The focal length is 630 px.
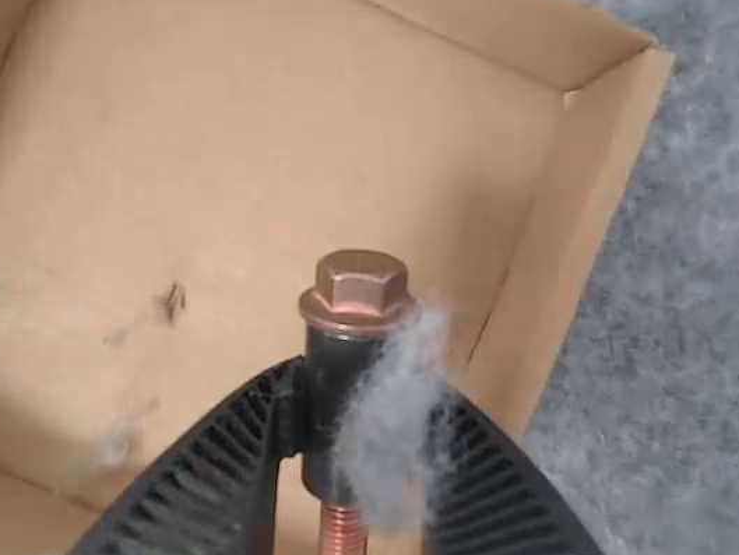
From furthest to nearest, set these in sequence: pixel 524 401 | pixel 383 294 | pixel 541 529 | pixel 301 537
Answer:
pixel 301 537, pixel 524 401, pixel 383 294, pixel 541 529

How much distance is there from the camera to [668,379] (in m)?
0.17

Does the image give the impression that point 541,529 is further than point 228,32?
No

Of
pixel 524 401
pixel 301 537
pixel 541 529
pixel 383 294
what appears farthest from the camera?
pixel 301 537

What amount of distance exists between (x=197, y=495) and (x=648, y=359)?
128mm

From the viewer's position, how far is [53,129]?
0.17 meters

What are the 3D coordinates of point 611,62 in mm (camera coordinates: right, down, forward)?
(58, -51, 149)

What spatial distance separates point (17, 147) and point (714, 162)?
0.19 metres

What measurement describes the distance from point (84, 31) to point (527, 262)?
0.14m

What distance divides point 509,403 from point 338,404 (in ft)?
0.13

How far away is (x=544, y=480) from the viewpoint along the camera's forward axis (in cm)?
9.5

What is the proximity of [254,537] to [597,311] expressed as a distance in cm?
11.7

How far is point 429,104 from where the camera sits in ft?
0.57

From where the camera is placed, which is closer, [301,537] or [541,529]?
[541,529]

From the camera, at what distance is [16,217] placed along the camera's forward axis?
0.17m

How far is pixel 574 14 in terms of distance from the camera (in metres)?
0.14

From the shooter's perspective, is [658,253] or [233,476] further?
[658,253]

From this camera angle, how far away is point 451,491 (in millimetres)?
96

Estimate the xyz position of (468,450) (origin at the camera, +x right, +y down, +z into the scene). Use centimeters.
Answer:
(1.6, 2.9, 10.3)

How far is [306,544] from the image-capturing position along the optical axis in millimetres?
171

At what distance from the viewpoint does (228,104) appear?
0.17 metres

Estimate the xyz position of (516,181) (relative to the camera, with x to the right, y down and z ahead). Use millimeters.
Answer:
(41, -27, 173)

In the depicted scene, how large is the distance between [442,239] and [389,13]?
0.06m
